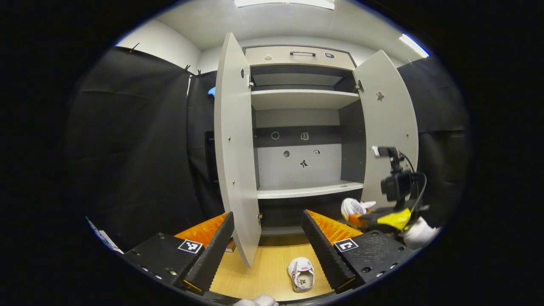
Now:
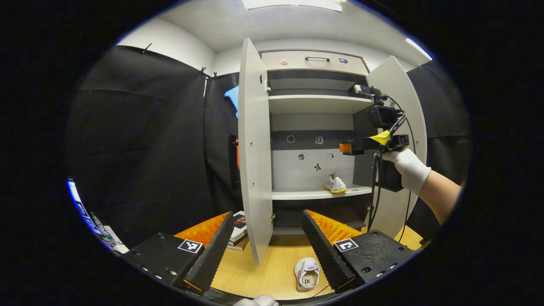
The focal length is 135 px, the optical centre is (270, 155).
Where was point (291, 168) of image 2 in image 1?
[276, 165]
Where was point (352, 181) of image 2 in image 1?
[340, 177]
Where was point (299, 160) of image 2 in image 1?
[285, 157]
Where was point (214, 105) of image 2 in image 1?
[197, 103]
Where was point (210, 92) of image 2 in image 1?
[193, 90]
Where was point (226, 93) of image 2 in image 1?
[209, 91]
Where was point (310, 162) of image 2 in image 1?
[295, 158]
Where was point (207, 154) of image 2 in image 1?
[191, 154]
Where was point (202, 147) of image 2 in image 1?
[186, 147]
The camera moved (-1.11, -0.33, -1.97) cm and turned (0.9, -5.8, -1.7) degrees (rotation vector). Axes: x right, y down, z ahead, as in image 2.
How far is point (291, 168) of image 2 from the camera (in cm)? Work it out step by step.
Match in image 1: (276, 165)
Lens distortion: small
Corrected for the turn = (276, 165) rotated by (-0.9, 5.8, 1.7) degrees = (289, 168)
Shift in x = 289 - 291 = -2 px, too small to triangulate
Estimated depth ≈ 70.3 cm
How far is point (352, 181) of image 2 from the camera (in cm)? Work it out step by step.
Match in image 1: (340, 177)
Lens distortion: too large to triangulate
Estimated depth ≈ 66.9 cm
